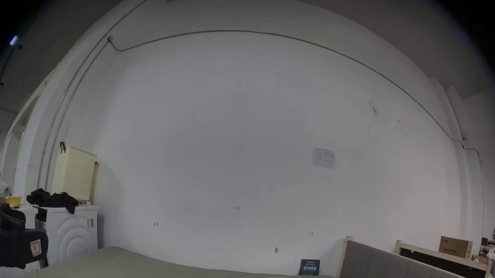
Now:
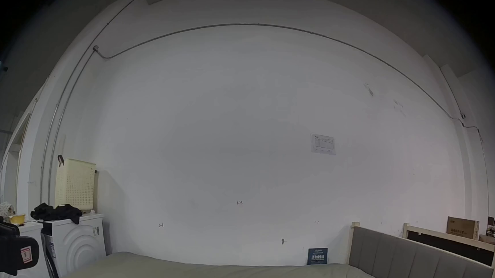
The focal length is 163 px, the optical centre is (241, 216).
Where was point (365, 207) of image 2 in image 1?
[360, 223]
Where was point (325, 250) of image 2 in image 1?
[317, 261]
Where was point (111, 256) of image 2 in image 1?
[102, 250]
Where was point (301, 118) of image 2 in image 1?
[304, 131]
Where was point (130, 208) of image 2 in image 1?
[127, 203]
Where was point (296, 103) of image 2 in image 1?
[301, 115]
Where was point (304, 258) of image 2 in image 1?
[296, 268]
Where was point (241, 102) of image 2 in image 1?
[247, 109]
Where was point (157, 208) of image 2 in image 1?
[153, 206]
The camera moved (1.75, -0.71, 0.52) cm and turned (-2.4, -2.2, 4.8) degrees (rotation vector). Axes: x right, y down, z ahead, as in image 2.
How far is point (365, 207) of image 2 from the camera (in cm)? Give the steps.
Same point in image 1: (360, 223)
Lens distortion: too large to triangulate
Depth ≈ 118.1 cm
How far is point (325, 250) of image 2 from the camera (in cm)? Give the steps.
Same point in image 1: (317, 261)
Lens distortion: too large to triangulate
Depth ≈ 121.8 cm
